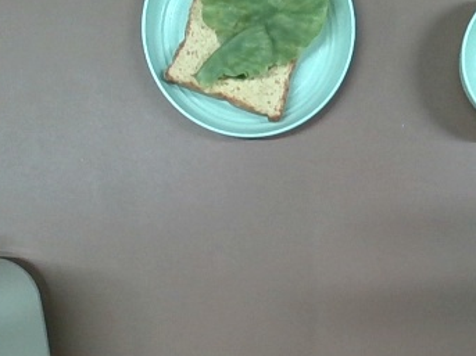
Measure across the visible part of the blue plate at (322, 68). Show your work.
Real span ≈ 19.9 cm
Edge pixels: (142, 28), (354, 28)
Span in the image = 354 - 142 = 212 px
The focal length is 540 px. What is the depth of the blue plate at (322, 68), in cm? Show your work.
Distance from the camera = focal length * real span / span in the image = 540 * 19.9 / 212 = 50.7 cm
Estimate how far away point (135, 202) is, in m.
0.536
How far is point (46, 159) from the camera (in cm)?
53.0
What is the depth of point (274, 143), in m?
0.530
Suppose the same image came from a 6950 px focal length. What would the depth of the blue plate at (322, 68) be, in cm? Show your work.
Distance from the camera = focal length * real span / span in the image = 6950 * 19.9 / 212 = 652.4 cm
